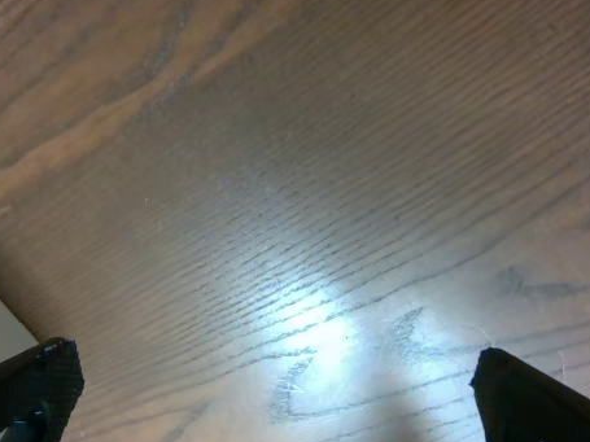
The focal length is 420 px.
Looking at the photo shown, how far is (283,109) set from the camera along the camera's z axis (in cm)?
22.6

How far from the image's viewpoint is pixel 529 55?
0.213 m

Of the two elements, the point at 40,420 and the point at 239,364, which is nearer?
the point at 40,420

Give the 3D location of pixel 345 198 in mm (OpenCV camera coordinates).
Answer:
(28, -12, 240)

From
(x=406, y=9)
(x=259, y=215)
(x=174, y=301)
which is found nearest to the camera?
(x=406, y=9)

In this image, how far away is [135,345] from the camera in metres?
0.279

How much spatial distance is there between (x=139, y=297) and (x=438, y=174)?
0.197 meters

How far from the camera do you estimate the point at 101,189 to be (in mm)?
245

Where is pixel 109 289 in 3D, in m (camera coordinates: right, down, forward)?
(-0.120, 0.045, 0.266)

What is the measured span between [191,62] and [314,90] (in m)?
0.067

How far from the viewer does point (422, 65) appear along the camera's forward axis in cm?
21.6

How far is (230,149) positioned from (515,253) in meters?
0.173

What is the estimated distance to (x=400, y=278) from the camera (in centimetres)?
25.4

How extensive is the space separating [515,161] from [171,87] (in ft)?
0.619

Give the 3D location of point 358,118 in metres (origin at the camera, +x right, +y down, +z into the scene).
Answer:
(0.033, -0.054, 0.226)

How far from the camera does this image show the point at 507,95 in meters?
0.219

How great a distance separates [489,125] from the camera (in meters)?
0.224

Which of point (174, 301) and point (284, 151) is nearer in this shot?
point (284, 151)

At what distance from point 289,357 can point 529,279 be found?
153mm

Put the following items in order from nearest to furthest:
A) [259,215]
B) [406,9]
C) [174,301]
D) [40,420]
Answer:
[40,420]
[406,9]
[259,215]
[174,301]

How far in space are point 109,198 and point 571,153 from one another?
0.258 meters

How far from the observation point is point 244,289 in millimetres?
261

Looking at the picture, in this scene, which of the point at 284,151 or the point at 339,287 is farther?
the point at 339,287
